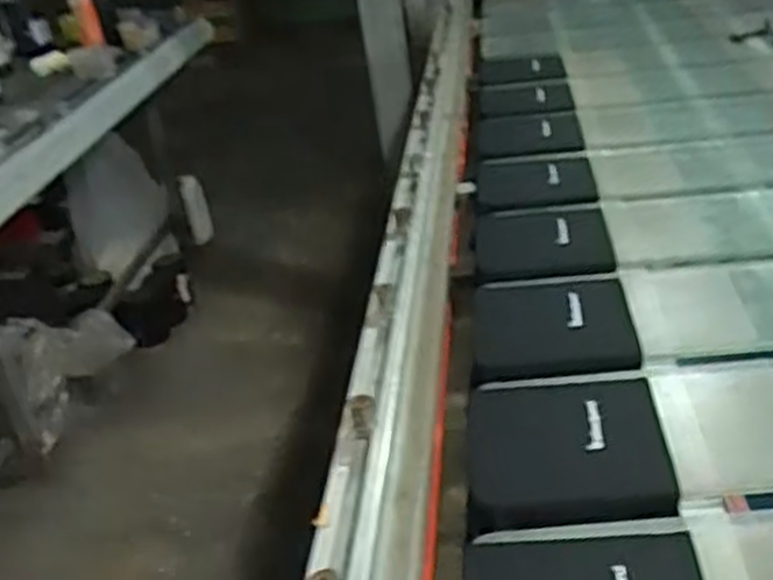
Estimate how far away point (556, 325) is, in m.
1.065
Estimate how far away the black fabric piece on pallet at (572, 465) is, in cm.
87.4
